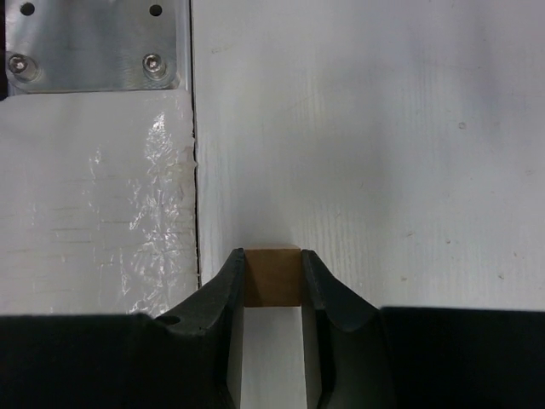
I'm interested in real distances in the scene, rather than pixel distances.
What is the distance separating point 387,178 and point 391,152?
0.01 metres

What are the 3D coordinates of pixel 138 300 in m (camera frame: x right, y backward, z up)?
(-0.068, -0.160, -0.043)

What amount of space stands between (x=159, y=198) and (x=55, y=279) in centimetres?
6.2

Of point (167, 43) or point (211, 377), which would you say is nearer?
point (211, 377)

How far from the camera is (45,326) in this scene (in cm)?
3.4

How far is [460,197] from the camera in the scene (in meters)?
0.18

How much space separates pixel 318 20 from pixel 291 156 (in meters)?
0.08

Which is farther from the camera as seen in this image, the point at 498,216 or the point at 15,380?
the point at 498,216

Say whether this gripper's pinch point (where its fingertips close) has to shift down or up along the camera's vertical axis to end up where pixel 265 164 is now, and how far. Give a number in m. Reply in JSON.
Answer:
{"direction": "up", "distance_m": 0.041}

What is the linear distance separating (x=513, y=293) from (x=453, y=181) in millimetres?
68

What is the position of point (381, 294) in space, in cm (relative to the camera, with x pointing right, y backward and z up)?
(5.2, -17.2, -4.3)

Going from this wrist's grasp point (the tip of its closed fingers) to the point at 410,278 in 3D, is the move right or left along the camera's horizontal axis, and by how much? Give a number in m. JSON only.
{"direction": "right", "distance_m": 0.070}

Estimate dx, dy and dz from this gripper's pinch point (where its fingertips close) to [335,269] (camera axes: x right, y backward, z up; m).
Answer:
(0.030, -0.021, -0.013)

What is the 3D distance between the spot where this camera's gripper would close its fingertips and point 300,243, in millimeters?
24

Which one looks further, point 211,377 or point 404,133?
point 404,133

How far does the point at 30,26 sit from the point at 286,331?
0.19 m

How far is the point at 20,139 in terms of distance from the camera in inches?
6.25

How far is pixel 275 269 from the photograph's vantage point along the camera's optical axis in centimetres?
13.9

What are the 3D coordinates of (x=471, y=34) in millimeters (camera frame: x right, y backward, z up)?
(108, -185, 98)

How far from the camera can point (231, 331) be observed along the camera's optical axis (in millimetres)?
86

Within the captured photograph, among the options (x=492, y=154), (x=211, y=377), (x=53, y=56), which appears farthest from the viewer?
(x=492, y=154)

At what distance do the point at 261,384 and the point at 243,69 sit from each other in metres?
0.16

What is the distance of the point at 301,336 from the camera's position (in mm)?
167

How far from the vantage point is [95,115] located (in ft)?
0.53

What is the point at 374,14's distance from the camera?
0.598 ft

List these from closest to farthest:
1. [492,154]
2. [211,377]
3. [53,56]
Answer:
[211,377] < [53,56] < [492,154]

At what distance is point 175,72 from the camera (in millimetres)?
166
